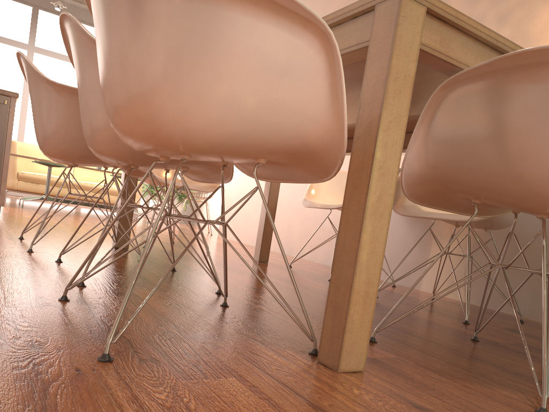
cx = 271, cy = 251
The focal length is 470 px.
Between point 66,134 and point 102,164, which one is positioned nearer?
point 66,134

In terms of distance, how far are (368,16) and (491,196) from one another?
517 millimetres

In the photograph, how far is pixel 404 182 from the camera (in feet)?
4.21

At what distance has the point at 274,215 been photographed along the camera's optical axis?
320 cm

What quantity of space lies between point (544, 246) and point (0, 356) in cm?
114

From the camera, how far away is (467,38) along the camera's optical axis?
1.08 meters

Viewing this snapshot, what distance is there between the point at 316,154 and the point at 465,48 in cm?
42

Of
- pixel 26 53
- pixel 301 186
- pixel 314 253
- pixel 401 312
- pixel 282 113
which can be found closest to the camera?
pixel 282 113

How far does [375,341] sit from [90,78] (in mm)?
1217

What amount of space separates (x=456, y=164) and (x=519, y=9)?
201 centimetres

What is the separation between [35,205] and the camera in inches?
240

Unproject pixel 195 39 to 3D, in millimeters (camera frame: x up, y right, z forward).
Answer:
(392, -138, 874)

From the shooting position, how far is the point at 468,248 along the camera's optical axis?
2.07 metres

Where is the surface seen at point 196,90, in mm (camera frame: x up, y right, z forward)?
(308, -143, 906)

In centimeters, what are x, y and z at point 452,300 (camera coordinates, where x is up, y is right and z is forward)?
(-28, 104, 272)

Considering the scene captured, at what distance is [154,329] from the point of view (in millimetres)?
1120

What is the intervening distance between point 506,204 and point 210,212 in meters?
6.56

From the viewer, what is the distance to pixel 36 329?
3.21 feet

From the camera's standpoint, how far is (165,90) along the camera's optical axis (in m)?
0.91

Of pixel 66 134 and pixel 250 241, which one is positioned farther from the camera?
pixel 250 241

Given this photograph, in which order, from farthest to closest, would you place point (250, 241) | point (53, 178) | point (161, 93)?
point (53, 178), point (250, 241), point (161, 93)

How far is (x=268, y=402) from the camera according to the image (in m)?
0.78
